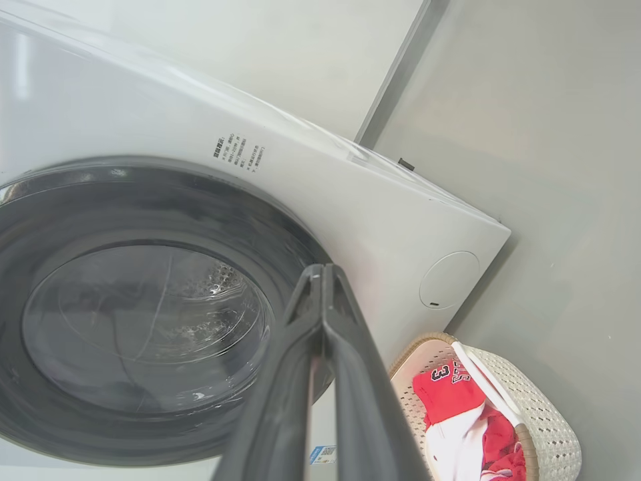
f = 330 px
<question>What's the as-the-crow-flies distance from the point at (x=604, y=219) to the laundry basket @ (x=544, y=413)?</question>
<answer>The distance is about 26.6 cm.</answer>
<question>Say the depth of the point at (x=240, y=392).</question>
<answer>The point at (x=240, y=392) sits about 49.6 cm away.</answer>
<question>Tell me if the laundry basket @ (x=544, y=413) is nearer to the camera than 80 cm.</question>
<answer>yes</answer>
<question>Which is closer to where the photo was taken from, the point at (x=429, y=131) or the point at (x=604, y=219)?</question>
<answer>the point at (x=604, y=219)</answer>
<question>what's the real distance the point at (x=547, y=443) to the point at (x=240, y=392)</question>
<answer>They're about 40.6 cm apart.</answer>
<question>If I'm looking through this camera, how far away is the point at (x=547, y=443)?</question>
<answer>It's about 30.9 cm away.</answer>
